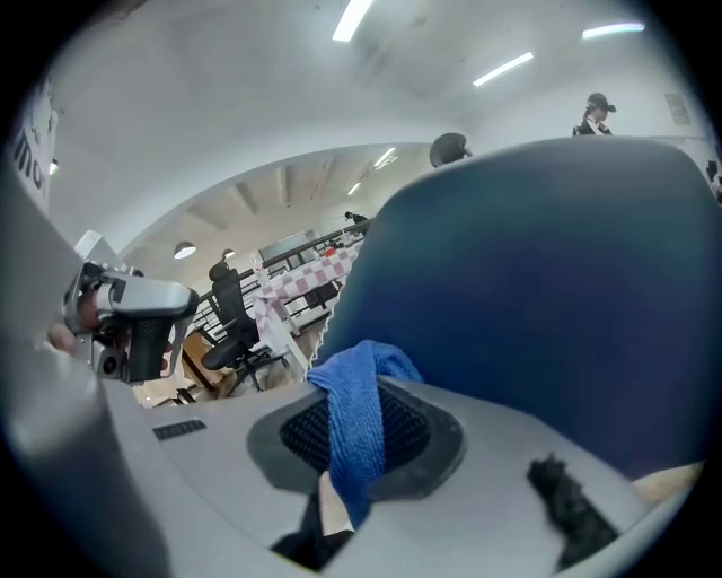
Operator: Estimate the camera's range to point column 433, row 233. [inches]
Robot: Somewhere near 3.3 inches.
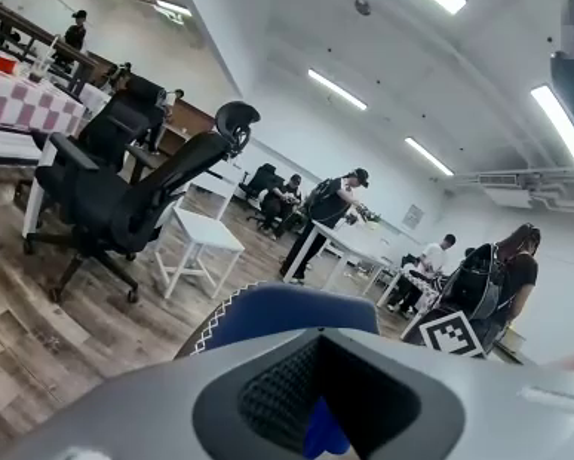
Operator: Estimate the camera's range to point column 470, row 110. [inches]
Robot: Somewhere near 100.4 inches.
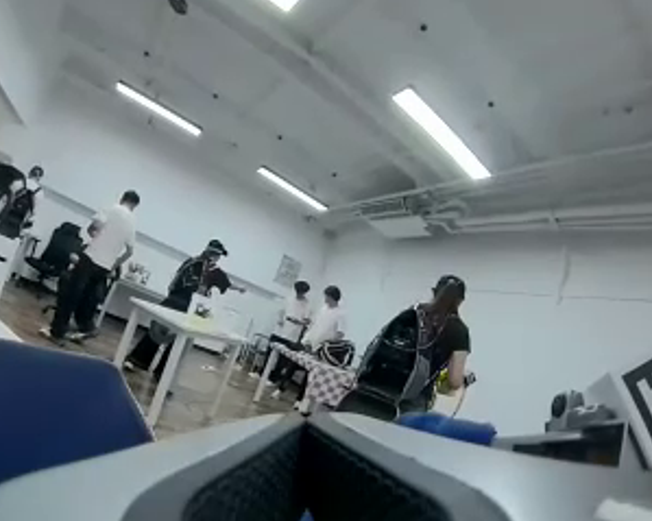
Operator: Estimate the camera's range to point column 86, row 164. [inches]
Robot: Somewhere near 166.5 inches.
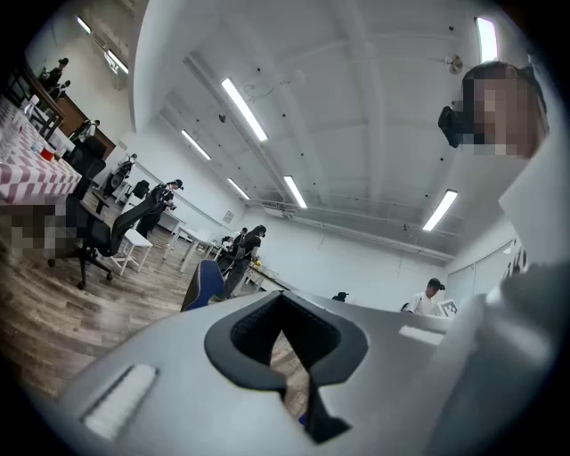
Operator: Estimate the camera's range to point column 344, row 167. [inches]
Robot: Somewhere near 121.4 inches.
